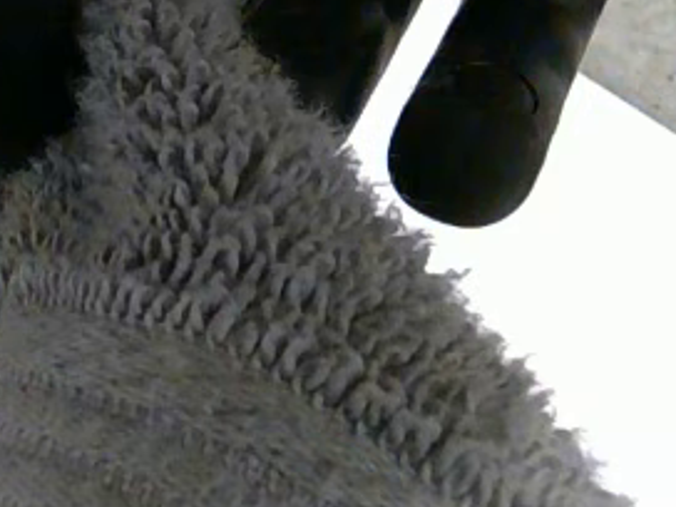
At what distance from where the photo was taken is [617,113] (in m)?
0.579

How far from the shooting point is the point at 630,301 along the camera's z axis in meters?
0.434

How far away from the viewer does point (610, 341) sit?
407mm

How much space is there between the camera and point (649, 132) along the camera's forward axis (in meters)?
0.579

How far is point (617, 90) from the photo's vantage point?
2.028 feet

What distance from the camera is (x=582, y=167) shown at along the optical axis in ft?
1.638

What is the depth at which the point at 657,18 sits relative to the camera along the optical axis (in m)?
0.600

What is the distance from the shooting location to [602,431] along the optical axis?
0.370 meters

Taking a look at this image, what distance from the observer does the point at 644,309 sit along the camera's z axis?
43.5 centimetres
